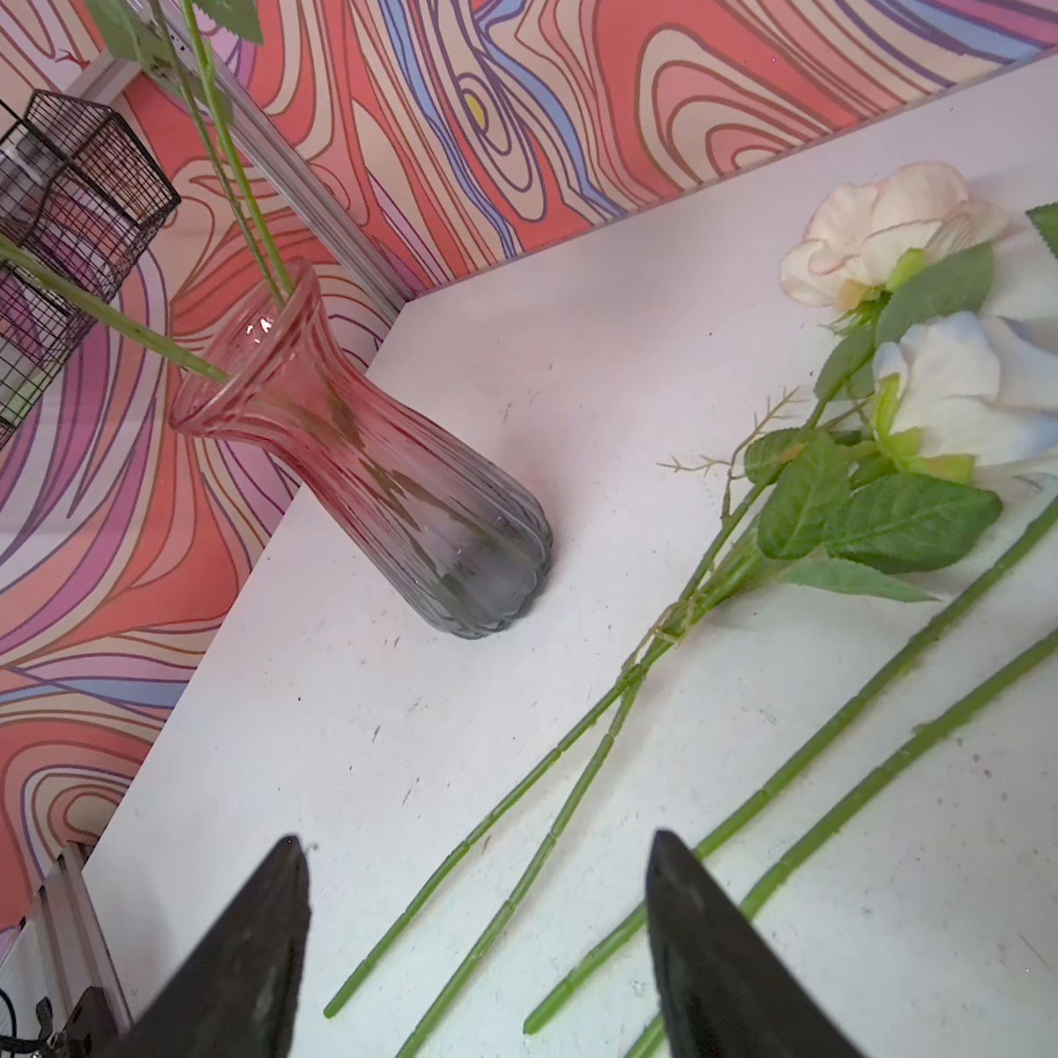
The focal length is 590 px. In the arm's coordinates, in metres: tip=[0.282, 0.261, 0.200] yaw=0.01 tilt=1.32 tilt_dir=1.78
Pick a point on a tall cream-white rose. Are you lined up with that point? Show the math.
Tall cream-white rose: at (919, 211)
Where the gripper would land if lowered vertically: (798, 1014)
Error right in the picture: about 0.178 m
Error up in the picture: about 0.264 m
Picture right, in the arm's axes = (cos(yaw), sin(yaw)) = (cos(0.01), sin(0.01)) = (1.000, 0.010)
Picture up, in the arm's axes = (-sin(yaw), cos(yaw)) = (-0.010, 1.000)
Move = error right * picture right + error up * picture up = 0.178 * (1.000, 0.010) + 0.264 * (-0.010, 1.000) = (0.175, 0.266) m
Goal = tip + move = (0.282, 0.261) + (0.175, 0.266) = (0.457, 0.527) m
Length of the move = sqrt(0.175^2 + 0.266^2) = 0.318 m
Lined up (within 0.02 m)? 0.318 >= 0.02, so no
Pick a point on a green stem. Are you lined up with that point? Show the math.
Green stem: at (1037, 659)
Where the gripper would land if lowered vertically: (798, 1014)
Error right in the picture: about 0.115 m
Error up in the picture: about 0.082 m
Picture right, in the arm's axes = (cos(yaw), sin(yaw)) = (cos(0.01), sin(0.01)) = (1.000, 0.010)
Picture up, in the arm's axes = (-sin(yaw), cos(yaw)) = (-0.010, 1.000)
Move = error right * picture right + error up * picture up = 0.115 * (1.000, 0.010) + 0.082 * (-0.010, 1.000) = (0.114, 0.083) m
Goal = tip + move = (0.282, 0.261) + (0.114, 0.083) = (0.396, 0.344) m
Length of the move = sqrt(0.114^2 + 0.083^2) = 0.141 m
Lined up (within 0.02 m)? 0.141 >= 0.02, so no
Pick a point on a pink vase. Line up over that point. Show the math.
Pink vase: at (449, 526)
Where the gripper would land if lowered vertically: (798, 1014)
Error right in the picture: about -0.081 m
Error up in the picture: about 0.199 m
Picture right, in the arm's axes = (cos(yaw), sin(yaw)) = (cos(0.01), sin(0.01)) = (1.000, 0.010)
Picture up, in the arm's axes = (-sin(yaw), cos(yaw)) = (-0.010, 1.000)
Move = error right * picture right + error up * picture up = -0.081 * (1.000, 0.010) + 0.199 * (-0.010, 1.000) = (-0.083, 0.198) m
Goal = tip + move = (0.282, 0.261) + (-0.083, 0.198) = (0.199, 0.459) m
Length of the move = sqrt((-0.083)^2 + 0.198^2) = 0.215 m
Lined up already (within 0.02 m)? 0.215 >= 0.02, so no
